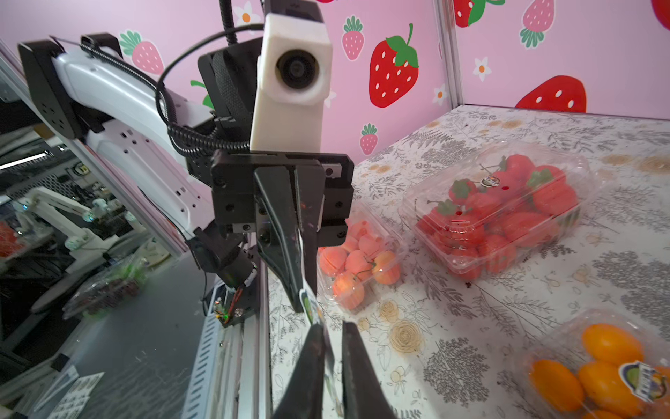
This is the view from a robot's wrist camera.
Were the photo reflected across its horizontal midline, where would the lid label at (489, 181) end up, right or left? right
After the wrist spins the camera 180 degrees about its viewing axis, where does the lid label at (489, 181) appear, right or left? left
